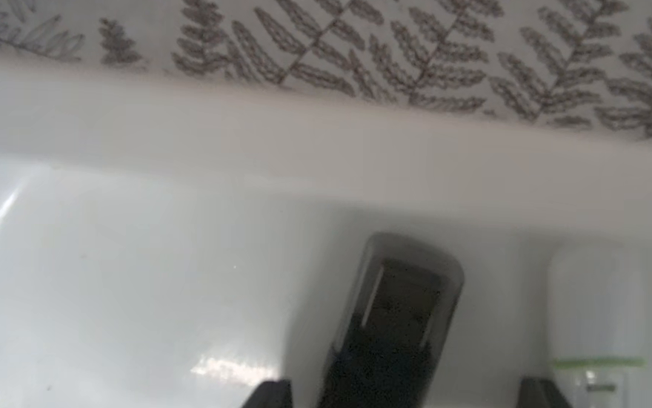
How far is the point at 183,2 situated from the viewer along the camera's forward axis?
0.314 ft

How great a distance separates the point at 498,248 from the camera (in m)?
0.095

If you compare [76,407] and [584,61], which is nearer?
[584,61]

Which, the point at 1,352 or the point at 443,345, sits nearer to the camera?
the point at 443,345

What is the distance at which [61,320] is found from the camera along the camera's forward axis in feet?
0.382

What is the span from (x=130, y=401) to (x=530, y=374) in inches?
3.27

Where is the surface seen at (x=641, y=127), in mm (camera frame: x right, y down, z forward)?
(60, -13, 86)

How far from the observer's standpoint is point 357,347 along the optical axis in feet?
0.317

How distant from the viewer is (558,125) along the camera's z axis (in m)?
0.088

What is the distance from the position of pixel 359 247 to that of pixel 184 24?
0.172 feet

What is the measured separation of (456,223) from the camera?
9.5cm

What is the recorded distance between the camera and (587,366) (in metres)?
0.092

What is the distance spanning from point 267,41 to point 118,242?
0.048m

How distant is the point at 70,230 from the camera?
110 mm

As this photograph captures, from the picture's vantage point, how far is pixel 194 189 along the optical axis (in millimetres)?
103

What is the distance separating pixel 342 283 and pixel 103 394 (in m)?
0.056

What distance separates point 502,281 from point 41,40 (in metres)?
0.100

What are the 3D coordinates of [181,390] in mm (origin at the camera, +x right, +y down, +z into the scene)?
(-28, 35, 116)

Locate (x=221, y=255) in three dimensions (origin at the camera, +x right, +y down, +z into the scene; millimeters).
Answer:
(-20, 9, 106)
